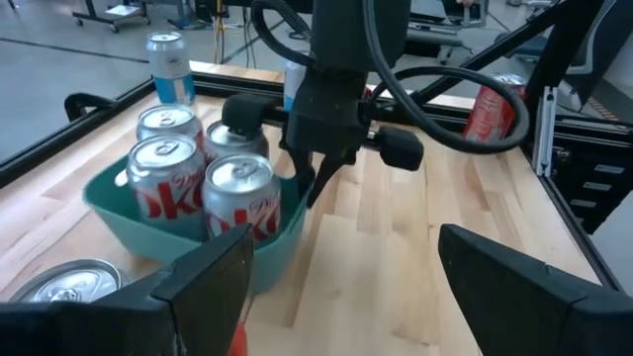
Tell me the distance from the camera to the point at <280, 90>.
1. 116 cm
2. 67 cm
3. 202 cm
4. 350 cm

2. 67 cm

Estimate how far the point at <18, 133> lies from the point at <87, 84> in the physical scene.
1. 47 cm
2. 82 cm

2. 82 cm

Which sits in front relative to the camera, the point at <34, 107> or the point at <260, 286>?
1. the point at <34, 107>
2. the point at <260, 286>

2. the point at <260, 286>

